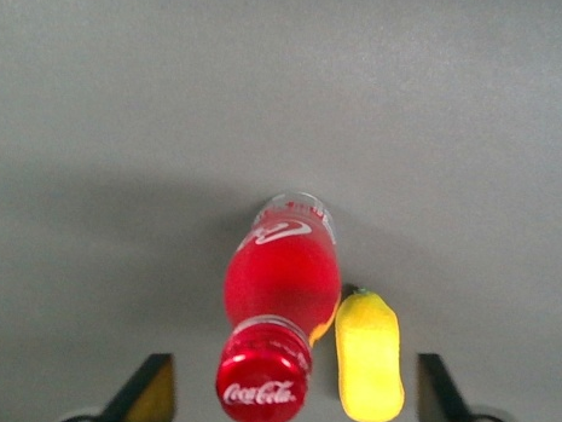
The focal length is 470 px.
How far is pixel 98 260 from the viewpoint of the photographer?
317mm

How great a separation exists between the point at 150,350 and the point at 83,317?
0.163 feet

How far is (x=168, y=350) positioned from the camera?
0.33 metres

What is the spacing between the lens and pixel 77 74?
0.958 ft

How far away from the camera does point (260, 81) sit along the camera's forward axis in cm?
28.6

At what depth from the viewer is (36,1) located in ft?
0.93

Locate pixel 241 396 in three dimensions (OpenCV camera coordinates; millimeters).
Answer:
(-11, 51, 128)

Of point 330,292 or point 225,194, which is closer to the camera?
point 330,292

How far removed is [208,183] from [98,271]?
0.10 meters

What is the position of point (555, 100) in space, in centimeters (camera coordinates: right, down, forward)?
(17.2, -6.9, 27.7)

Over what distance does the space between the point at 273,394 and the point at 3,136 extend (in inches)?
10.36

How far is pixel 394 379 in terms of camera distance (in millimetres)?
270

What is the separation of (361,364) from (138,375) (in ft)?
0.56

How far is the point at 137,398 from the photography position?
0.12 metres

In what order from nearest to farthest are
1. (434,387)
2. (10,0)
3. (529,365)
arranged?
(434,387) < (10,0) < (529,365)

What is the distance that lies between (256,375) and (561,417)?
30.6 centimetres

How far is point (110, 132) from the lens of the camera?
0.30 meters

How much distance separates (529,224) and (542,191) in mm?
23

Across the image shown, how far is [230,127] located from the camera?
0.961 feet

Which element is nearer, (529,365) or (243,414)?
(243,414)

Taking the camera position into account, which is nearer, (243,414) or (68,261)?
(243,414)

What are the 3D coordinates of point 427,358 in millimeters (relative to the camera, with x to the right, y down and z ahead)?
(42, 43, 131)

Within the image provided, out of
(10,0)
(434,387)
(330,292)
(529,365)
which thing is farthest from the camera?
(529,365)
